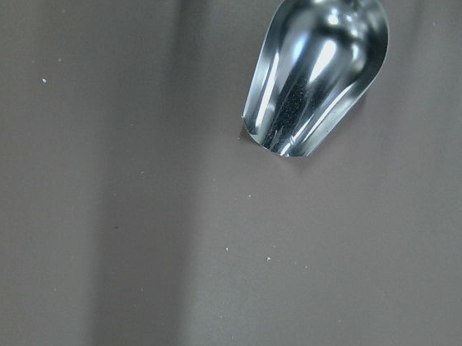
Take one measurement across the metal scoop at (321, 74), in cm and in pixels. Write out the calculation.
Real size ≈ 9.4 cm
Edges: (259, 55), (367, 89)
Apparent size = √((367 - 259)² + (89 - 55)²) = 113 px
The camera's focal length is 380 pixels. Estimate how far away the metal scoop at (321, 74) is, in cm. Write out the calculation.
Distance from the camera = focal length × real size / apparent size = 380 × 9.4 / 113 = 31.6 cm
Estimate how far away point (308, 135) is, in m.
0.334
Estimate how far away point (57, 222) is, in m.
0.361
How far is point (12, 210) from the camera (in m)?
0.359
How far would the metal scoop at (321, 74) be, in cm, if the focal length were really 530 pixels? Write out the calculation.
Distance from the camera = focal length × real size / apparent size = 530 × 9.4 / 113 = 44.1 cm
